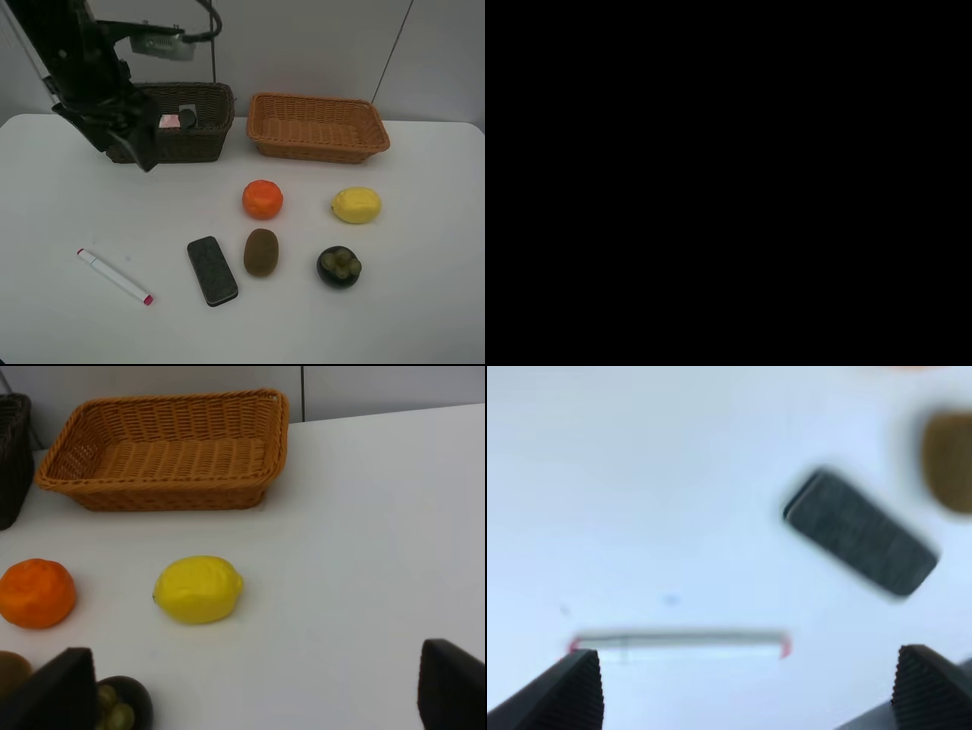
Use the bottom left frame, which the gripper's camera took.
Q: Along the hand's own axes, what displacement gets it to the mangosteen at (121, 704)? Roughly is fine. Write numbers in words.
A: ten centimetres left, seventeen centimetres down, eighteen centimetres forward
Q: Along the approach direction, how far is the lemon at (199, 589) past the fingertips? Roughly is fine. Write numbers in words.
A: twenty-eight centimetres
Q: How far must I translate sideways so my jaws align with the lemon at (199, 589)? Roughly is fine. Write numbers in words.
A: four centimetres left
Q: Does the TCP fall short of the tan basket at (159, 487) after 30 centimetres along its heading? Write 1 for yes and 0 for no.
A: 1
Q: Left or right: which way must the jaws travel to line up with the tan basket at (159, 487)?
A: left
